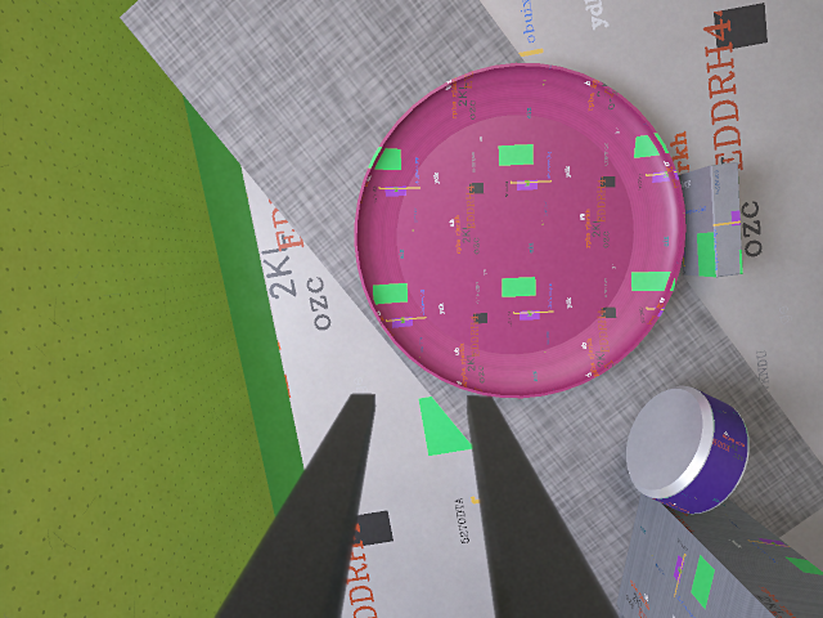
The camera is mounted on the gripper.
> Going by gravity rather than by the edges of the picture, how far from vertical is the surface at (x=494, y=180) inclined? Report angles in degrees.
90 degrees
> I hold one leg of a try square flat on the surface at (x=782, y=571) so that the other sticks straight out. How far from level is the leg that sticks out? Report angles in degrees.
0 degrees
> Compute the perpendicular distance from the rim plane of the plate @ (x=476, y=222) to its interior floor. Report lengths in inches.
0.6 in
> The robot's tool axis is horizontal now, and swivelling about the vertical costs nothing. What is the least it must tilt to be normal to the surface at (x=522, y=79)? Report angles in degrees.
59 degrees
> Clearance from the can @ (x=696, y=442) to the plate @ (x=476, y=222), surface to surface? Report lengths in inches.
1.6 in
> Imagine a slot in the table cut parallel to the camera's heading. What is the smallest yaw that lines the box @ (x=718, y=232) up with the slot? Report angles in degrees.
10 degrees
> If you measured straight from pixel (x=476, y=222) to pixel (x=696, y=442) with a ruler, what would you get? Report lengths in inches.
8.4 in
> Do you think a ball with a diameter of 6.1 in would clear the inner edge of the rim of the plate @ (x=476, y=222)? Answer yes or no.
yes
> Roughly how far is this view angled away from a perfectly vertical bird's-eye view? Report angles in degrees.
7 degrees
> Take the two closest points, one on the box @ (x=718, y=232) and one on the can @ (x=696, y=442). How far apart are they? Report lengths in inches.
3.2 in
